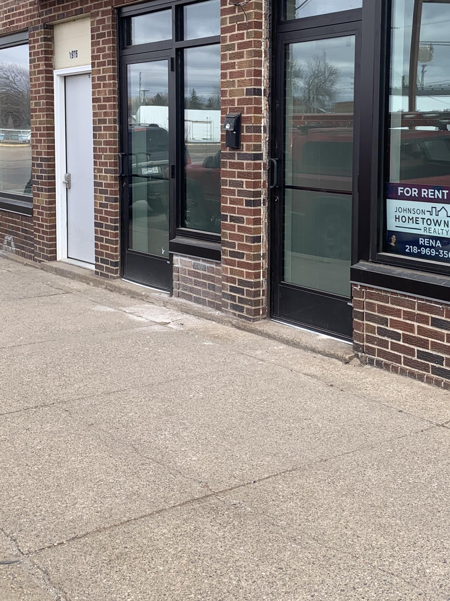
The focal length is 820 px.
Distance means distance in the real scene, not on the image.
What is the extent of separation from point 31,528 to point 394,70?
348cm

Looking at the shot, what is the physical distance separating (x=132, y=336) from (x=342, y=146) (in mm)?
2175

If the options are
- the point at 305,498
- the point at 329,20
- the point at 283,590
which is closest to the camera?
the point at 283,590

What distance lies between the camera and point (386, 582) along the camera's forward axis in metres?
3.01

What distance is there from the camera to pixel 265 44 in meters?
6.09

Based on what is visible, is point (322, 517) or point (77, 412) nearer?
point (322, 517)

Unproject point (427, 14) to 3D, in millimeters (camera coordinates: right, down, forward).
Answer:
(1246, -1745, 4865)

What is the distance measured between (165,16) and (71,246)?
10.4 ft

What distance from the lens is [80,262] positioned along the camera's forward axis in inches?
369

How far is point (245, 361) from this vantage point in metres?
5.73

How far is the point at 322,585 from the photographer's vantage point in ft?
9.86

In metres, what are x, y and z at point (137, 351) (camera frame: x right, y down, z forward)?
(-0.62, 0.36, 6.01)

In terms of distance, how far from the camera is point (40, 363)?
5.75 metres

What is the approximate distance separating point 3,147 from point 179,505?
835cm

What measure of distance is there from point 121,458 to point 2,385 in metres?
1.47

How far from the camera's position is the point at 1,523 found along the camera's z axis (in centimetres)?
353

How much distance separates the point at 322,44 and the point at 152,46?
7.44ft

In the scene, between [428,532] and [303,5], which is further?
[303,5]

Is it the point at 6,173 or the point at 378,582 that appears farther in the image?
the point at 6,173

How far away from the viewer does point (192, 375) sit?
542cm

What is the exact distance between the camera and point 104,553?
128 inches

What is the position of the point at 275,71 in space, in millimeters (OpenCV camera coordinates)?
(383, -1748, 6151)

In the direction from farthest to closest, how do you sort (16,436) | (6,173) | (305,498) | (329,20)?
(6,173) > (329,20) > (16,436) > (305,498)
